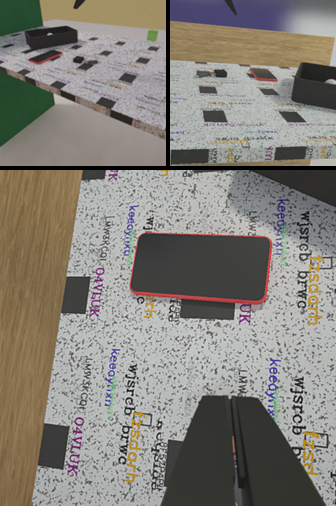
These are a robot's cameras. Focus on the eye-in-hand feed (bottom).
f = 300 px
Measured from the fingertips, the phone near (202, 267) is 9.1 inches away.
